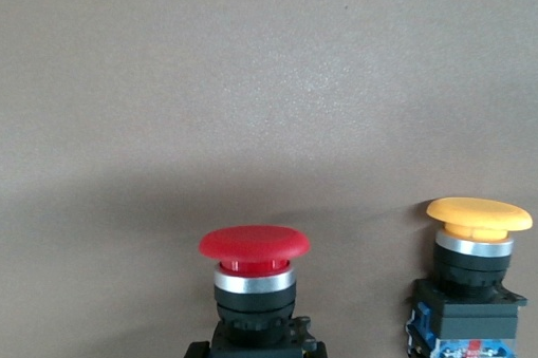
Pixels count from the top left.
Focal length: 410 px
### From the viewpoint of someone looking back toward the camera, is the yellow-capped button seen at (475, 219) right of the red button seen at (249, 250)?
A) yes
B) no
B

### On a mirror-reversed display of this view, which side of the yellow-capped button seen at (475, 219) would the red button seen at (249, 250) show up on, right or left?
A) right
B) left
A

